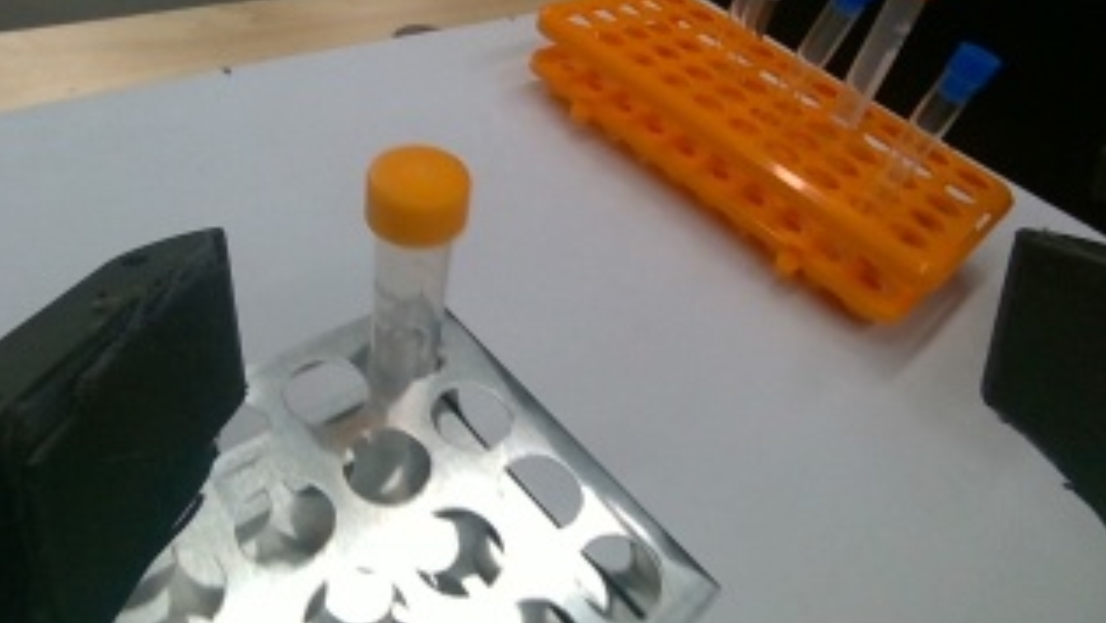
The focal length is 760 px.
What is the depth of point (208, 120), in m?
0.352
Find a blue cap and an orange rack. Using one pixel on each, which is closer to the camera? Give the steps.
Blue cap: pixel (971, 64), depth ≈ 29.3 cm
Orange rack: pixel (687, 89), depth ≈ 38.3 cm
Comparison: 29.3 < 38.3
Closer: blue cap
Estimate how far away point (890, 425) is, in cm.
31.0
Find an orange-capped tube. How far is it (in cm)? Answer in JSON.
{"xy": [414, 176], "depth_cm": 15.0}
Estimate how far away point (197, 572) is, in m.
0.136
